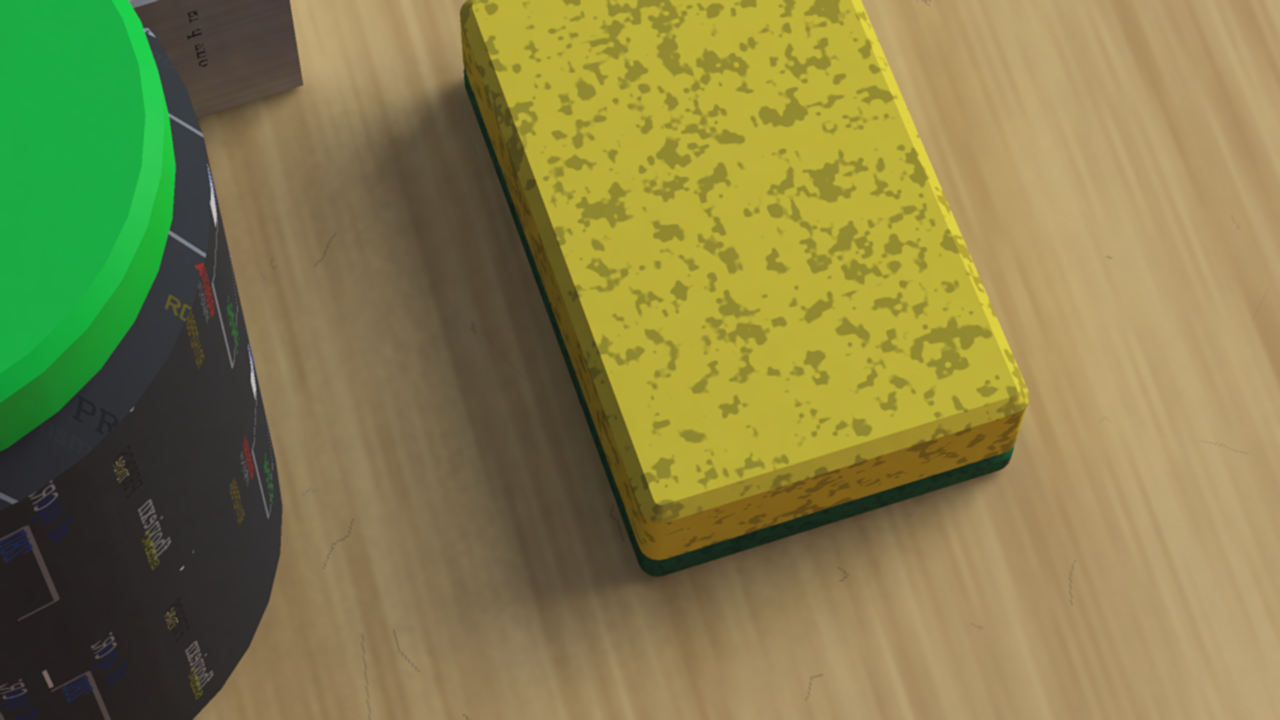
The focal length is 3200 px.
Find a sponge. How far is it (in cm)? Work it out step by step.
Position in the image: (740, 263)
Edges: (544, 304), (930, 163)
Apparent size = √((930 - 544)² + (304 - 163)²) = 411 px
Real size ≈ 6.3 cm
Distance from the camera = focal length · real size / apparent size = 3200 · 6.3 / 411 = 49.1 cm
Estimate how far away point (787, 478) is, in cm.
46.9
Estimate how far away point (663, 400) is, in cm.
47.2
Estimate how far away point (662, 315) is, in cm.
47.8
